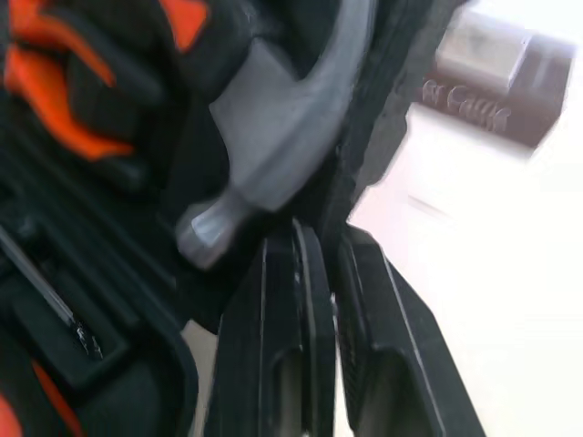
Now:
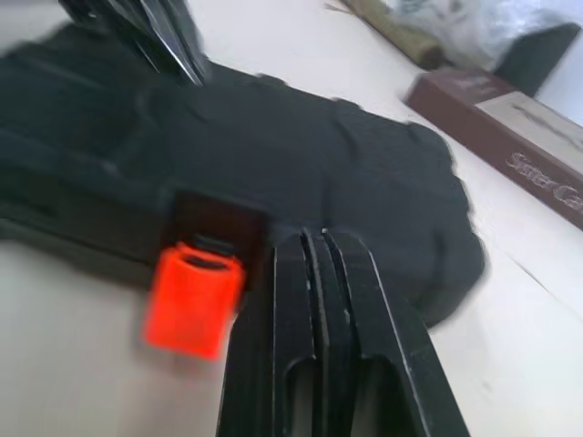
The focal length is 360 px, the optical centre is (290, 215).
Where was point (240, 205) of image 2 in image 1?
out of view
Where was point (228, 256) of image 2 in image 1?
out of view
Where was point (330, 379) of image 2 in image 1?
on the gripper
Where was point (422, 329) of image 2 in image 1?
on the gripper
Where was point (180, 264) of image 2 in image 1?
out of view
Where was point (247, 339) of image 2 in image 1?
on the gripper
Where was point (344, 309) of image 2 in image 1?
on the gripper
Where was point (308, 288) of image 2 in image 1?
on the gripper
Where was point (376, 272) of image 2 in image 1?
on the gripper
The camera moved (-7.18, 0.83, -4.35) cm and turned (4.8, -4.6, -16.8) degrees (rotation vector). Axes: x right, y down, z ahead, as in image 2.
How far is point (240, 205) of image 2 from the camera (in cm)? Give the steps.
In image 1: out of view, so can't triangulate
Depth ≈ 12.7 cm
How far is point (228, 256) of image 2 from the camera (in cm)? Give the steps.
In image 1: out of view, so can't triangulate
Depth ≈ 12.9 cm
